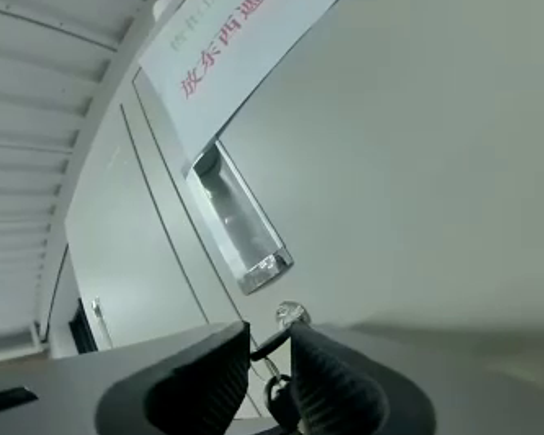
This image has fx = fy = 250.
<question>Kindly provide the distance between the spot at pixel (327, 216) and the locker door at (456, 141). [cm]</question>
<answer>6.8cm</answer>
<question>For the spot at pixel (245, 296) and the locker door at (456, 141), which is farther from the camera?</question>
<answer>The spot at pixel (245, 296)</answer>
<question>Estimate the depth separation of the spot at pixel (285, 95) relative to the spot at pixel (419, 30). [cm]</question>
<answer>3.9cm</answer>
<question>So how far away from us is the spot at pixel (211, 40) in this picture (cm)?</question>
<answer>16.1cm</answer>
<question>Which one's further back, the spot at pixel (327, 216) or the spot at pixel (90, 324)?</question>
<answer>The spot at pixel (90, 324)</answer>
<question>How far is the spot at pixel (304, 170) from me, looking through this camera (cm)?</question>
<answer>12.7cm</answer>
